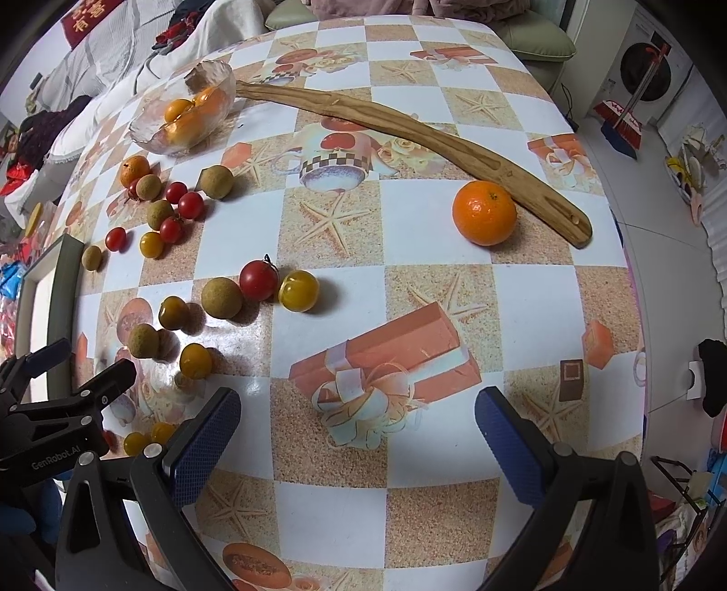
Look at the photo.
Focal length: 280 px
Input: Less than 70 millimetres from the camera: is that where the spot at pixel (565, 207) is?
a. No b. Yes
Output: a.
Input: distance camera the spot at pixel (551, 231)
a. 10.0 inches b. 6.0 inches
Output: b.
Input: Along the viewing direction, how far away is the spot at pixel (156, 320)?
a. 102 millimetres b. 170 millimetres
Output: b.
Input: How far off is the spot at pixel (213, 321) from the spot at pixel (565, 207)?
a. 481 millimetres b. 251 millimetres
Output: b.
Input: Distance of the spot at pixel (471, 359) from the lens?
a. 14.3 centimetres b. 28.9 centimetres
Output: a.
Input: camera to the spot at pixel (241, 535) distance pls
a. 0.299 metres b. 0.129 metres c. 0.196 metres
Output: b.
